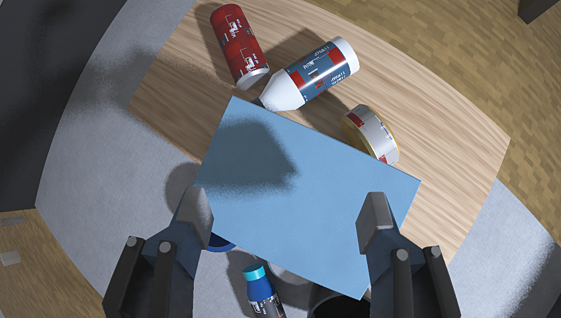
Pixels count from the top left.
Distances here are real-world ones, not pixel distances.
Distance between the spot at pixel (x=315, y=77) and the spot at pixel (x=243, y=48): 10.5 cm
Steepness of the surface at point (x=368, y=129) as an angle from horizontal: 14°
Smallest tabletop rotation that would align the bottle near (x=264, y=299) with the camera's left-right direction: 73°
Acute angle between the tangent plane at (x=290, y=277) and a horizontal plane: 1°
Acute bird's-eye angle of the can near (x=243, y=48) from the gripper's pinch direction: 65°
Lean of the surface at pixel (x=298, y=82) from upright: 74°
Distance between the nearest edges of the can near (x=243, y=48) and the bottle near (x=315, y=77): 0.5 cm
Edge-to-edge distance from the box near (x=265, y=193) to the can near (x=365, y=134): 0.6 cm
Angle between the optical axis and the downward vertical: 8°
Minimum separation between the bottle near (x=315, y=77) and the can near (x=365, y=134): 4.3 cm
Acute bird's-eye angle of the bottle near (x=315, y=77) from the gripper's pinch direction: 34°
